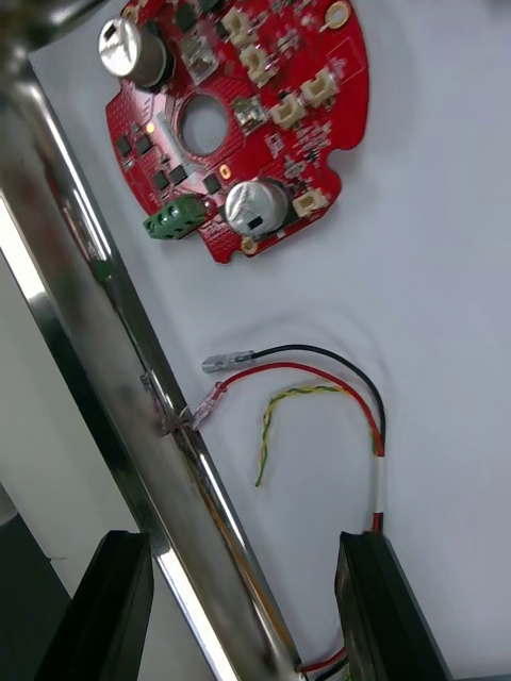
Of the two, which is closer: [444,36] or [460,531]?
[444,36]

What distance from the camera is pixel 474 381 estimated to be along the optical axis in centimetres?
14.7

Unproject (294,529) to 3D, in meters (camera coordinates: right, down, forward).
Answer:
(0.020, 0.081, 0.179)

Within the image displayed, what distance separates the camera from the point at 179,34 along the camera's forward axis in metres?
0.131

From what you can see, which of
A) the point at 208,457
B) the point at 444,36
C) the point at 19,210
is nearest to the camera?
the point at 444,36

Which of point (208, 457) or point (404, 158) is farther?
point (208, 457)

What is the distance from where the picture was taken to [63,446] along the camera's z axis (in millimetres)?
199

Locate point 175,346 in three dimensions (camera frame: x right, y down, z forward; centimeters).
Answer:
(-2.9, 0.2, 17.0)

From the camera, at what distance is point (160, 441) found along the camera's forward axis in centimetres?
16.6

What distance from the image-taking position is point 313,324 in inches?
6.04

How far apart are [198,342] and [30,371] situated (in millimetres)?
85

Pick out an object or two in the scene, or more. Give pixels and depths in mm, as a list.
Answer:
- round red board (240, 118): 132 mm

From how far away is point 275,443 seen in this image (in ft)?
0.558

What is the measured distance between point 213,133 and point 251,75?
2.3cm

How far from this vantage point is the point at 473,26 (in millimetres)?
121

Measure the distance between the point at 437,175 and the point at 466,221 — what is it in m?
0.018

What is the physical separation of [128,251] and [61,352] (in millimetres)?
47

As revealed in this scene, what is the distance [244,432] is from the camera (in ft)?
0.564
